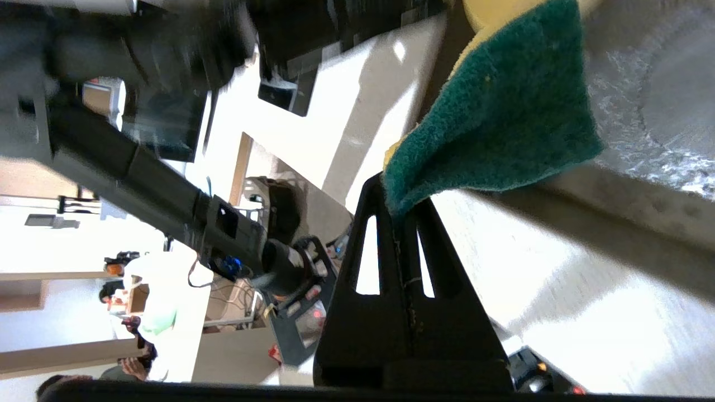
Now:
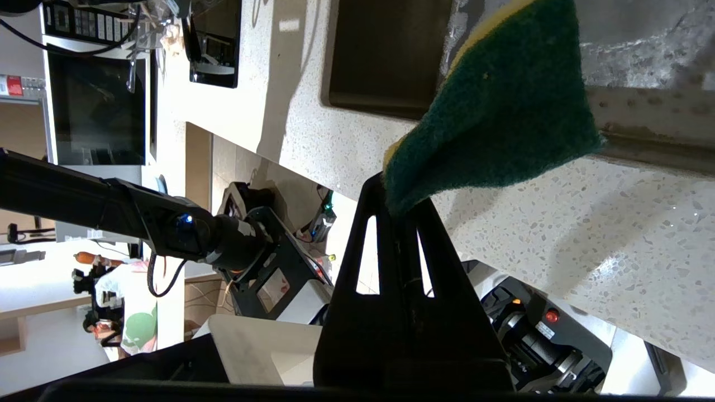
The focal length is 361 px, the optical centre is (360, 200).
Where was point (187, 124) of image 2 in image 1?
[243, 134]
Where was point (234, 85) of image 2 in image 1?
[304, 114]
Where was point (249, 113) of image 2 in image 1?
[315, 144]
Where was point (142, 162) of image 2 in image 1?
[190, 158]
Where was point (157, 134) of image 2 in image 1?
[210, 136]
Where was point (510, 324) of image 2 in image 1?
[532, 387]
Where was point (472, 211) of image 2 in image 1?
[553, 314]
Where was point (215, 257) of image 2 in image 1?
[262, 282]
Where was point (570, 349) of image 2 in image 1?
out of view
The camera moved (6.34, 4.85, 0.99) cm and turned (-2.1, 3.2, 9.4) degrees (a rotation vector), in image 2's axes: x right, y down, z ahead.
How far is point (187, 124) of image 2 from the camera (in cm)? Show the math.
In image 1: (243, 134)
Lens distortion: small
Without the rotation = (243, 134) rotated by (2.1, -3.2, -9.4) degrees = (209, 141)
Parallax in x = 209 − 187 = 22 px
Pixels from centre = 209 − 360 = -151 px
Depth = (focal length × move right − pixels from centre × move ahead) / parallax = (361 × 6.34 − (-151) × 0.99) / 22 = (2288.74 − (-149.49)) / 22 = 2438.23 / 22 = 110.8 cm
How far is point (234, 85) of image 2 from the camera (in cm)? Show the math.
In image 1: (304, 114)
Lens distortion: small
Without the rotation = (304, 114) rotated by (2.1, -3.2, -9.4) degrees = (268, 111)
Parallax in x = 268 − 234 = 34 px
Pixels from centre = 268 − 360 = -92 px
Depth = (focal length × move right − pixels from centre × move ahead) / parallax = (361 × 6.34 − (-92) × 0.99) / 34 = (2288.74 − (-91.08)) / 34 = 2379.82 / 34 = 70.0 cm
